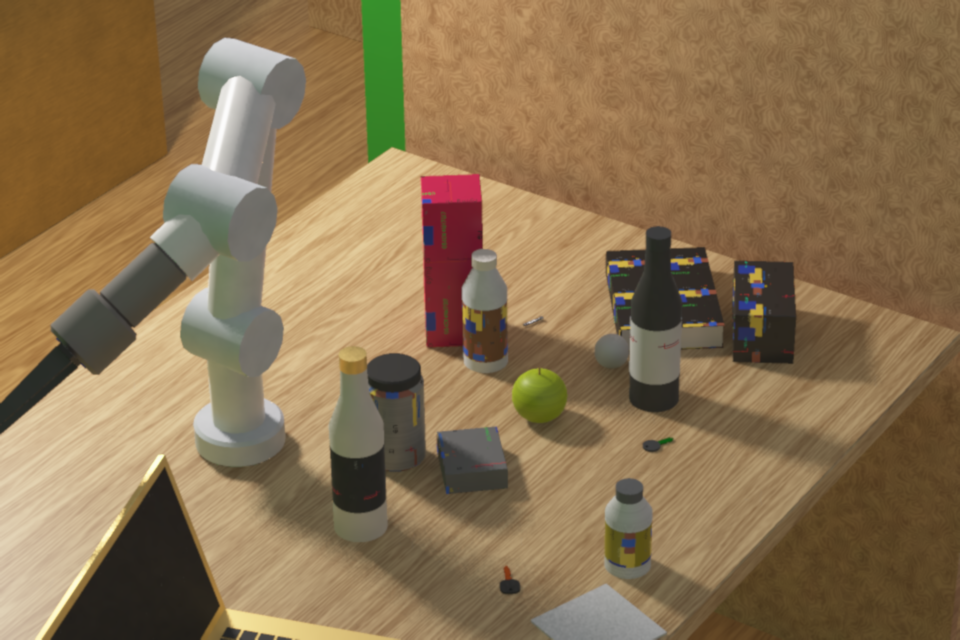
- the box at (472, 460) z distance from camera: 2.9 meters
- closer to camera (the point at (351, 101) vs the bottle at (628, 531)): the bottle at (628, 531)
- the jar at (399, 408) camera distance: 2.9 meters
